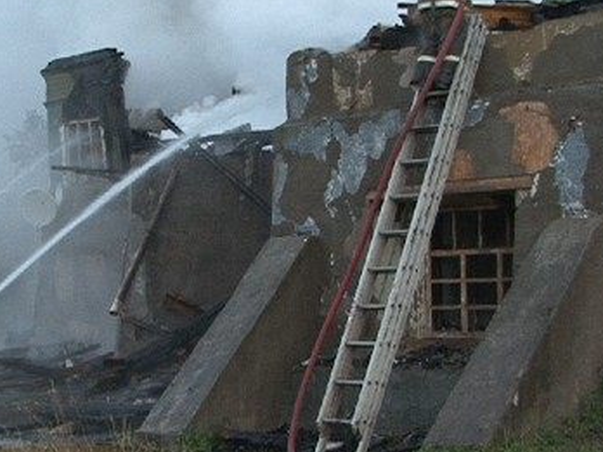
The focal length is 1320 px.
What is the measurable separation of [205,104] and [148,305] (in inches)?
162

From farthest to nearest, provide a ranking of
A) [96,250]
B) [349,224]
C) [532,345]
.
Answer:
1. [96,250]
2. [349,224]
3. [532,345]

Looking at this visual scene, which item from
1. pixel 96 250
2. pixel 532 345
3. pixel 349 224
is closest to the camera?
pixel 532 345

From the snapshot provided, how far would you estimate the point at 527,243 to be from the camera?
9.51m

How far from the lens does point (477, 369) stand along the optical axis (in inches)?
329

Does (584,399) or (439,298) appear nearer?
(584,399)

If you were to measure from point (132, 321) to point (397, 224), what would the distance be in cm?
698

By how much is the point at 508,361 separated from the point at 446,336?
74.1 inches

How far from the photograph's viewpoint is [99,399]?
41.3 feet

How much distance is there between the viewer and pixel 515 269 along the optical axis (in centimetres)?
944

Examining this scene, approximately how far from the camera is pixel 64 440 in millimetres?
9164

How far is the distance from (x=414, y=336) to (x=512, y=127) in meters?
1.79

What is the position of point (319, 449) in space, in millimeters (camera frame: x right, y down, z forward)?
(109, 1365, 8140)

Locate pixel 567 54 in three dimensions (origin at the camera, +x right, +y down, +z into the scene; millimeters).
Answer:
(1868, -1212, 9546)

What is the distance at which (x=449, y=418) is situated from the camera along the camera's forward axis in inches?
319

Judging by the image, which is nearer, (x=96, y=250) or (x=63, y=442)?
(x=63, y=442)

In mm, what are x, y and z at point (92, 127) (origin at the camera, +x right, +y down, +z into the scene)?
(-3052, -1447, 19198)

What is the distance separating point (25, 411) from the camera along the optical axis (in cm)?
1203

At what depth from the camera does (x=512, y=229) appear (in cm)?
1024

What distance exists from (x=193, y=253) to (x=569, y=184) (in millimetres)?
8108

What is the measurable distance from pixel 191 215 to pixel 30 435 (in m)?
6.87

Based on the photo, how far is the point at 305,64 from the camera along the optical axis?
420 inches
